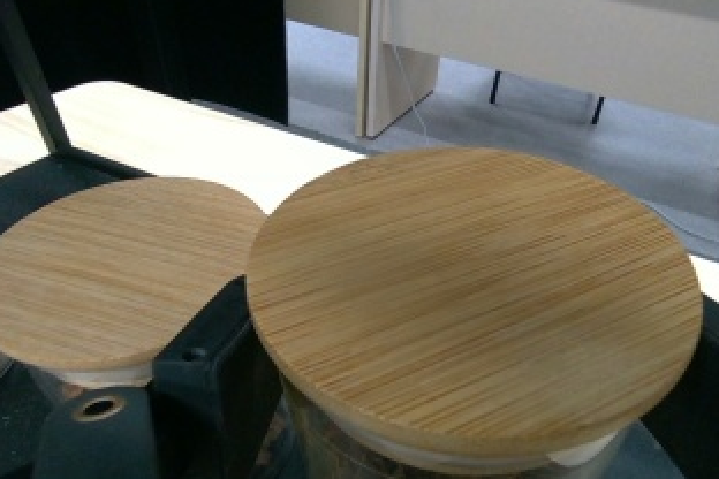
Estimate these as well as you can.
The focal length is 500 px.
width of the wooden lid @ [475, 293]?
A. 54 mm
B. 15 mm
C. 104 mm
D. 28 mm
A
